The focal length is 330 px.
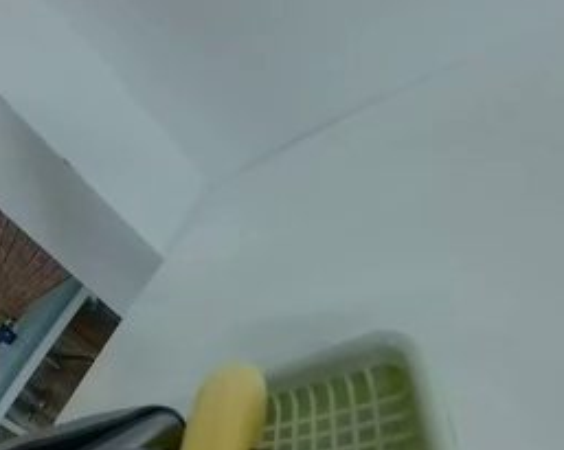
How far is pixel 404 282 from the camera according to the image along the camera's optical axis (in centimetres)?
20.5

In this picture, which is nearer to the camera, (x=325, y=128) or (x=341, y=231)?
(x=341, y=231)

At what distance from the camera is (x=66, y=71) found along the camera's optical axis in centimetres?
45.9

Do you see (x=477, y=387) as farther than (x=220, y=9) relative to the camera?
No

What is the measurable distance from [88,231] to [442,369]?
0.581m

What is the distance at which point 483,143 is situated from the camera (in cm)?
26.4

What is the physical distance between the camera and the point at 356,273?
0.778 ft

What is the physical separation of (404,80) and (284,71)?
0.161 metres

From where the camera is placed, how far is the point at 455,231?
213 millimetres

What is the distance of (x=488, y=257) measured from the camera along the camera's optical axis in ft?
0.599

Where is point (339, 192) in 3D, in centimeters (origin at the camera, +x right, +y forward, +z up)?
(5.7, 33.9, 3.3)

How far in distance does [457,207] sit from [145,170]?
46.3cm

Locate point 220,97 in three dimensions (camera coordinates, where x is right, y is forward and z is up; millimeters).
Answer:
(-91, 519, 204)

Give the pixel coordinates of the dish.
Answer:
(352, 413)

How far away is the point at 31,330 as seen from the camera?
0.989m

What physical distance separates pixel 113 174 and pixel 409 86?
439 mm

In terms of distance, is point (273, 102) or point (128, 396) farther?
point (273, 102)

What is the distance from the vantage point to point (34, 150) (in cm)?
42.9
